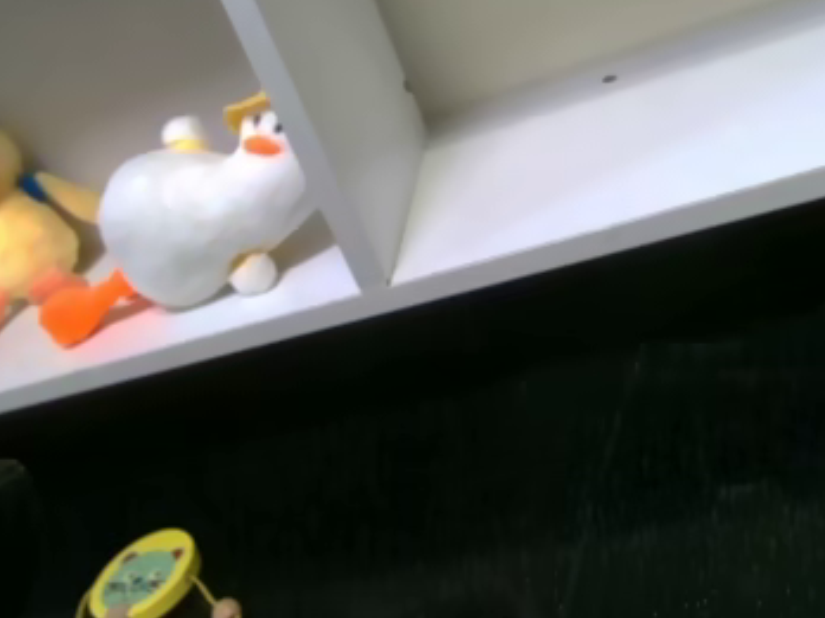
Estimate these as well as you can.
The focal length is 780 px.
Please report the left/right offset of the white plush duck at pixel (205, 207) from the gripper. A rough figure will do. Write numbers in words. -> left four inches
Measure how far the yellow plush duck at pixel (20, 242) is from the gripper's fingertips. A rough figure will do. Write numbers in words. -> seventeen inches
20 inches forward along the gripper axis — would that still leave it short of the white plush duck at pixel (205, 207)? -> no
